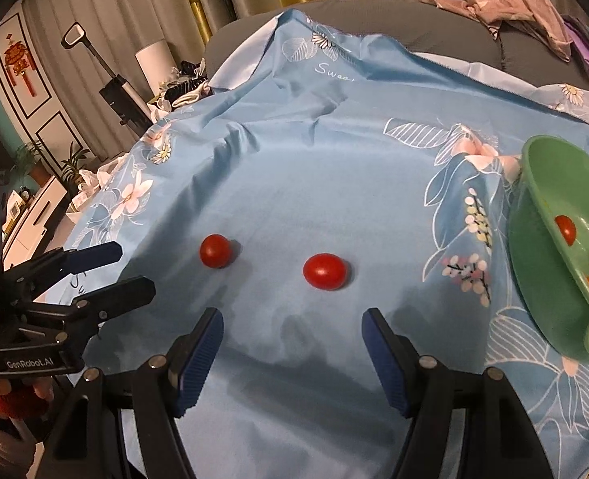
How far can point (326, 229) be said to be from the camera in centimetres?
21.1

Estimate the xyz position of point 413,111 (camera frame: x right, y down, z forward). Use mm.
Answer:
(175, -190, 303)

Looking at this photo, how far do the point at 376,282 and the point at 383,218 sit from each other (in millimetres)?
63

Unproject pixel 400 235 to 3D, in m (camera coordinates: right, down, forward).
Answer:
(0.087, -0.003, 0.190)

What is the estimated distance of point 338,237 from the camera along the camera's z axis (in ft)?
0.666

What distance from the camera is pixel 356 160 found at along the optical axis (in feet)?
0.847

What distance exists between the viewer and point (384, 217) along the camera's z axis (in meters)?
0.206

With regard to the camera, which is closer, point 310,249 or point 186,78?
point 310,249

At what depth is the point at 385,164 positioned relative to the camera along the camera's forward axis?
24.5cm

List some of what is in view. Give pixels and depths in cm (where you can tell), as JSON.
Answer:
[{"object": "white cylinder", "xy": [154, 64], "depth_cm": 80.8}, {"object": "vacuum", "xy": [120, 92], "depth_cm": 91.0}, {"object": "green bowl", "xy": [545, 243]}]

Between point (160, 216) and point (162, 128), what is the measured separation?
0.372 meters

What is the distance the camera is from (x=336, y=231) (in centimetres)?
20.7

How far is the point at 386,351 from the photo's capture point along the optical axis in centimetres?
7.9

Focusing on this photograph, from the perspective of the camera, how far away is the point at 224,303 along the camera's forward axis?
186mm

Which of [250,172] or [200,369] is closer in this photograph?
[200,369]

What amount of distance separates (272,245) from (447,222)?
0.489 feet

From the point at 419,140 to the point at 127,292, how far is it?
0.956 feet
